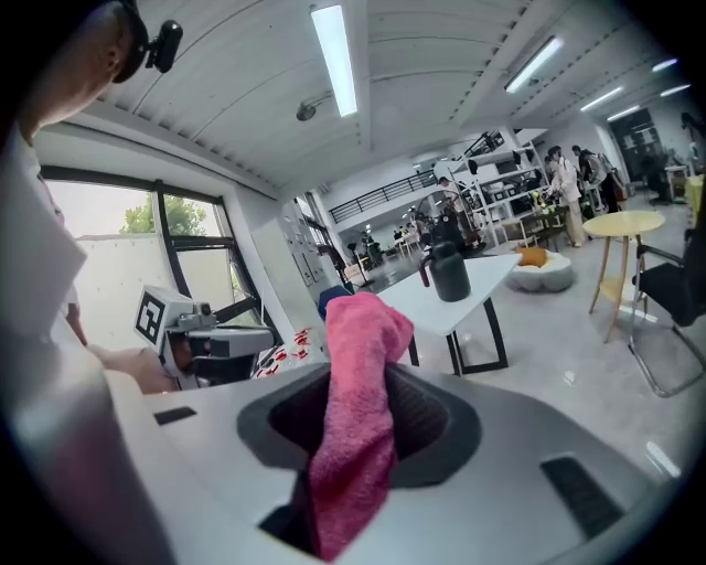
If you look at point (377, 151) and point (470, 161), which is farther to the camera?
point (377, 151)

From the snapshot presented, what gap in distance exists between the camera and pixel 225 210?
1.808 meters

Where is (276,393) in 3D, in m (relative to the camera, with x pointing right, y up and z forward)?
(-0.038, -0.052, 0.063)

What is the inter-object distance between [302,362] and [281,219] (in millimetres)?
1693

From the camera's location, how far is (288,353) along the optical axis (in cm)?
144.3

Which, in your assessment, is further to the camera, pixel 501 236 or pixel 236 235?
pixel 501 236

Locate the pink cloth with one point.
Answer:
(360, 365)

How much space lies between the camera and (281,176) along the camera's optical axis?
2.551 meters

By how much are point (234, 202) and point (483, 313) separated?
130.04 inches

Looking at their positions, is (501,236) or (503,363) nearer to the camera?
(503,363)

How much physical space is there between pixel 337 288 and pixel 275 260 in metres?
0.831

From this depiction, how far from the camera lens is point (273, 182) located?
2598 millimetres

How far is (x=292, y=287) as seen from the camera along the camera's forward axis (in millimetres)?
1932

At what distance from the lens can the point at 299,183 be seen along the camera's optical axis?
284.9 cm

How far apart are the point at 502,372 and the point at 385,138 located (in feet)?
12.153

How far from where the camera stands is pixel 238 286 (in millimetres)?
1928

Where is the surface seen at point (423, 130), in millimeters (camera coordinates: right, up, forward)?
(1225, 2903, 2454)

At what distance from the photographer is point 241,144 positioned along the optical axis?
143.6 cm
